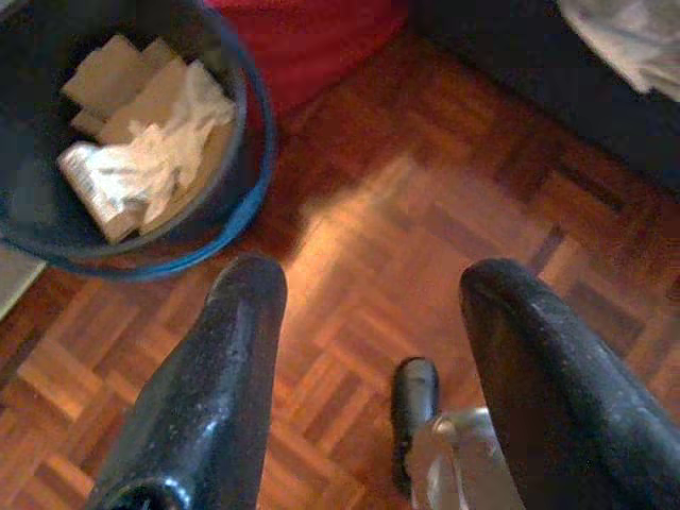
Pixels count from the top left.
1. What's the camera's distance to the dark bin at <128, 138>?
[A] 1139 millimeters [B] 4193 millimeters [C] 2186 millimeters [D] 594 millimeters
[D]
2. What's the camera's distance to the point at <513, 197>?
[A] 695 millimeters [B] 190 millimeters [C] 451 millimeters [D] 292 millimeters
[A]
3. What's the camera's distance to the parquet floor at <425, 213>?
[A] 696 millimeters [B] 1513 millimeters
[A]
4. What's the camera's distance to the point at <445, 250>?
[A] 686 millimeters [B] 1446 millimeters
[A]
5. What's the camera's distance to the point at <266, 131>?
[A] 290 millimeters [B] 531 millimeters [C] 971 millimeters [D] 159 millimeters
[B]
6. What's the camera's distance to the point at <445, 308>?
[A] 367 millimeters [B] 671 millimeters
[B]
